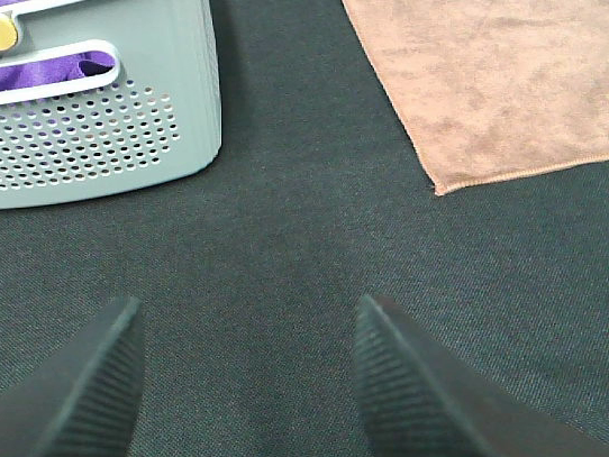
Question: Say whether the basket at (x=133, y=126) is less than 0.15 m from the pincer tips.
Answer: no

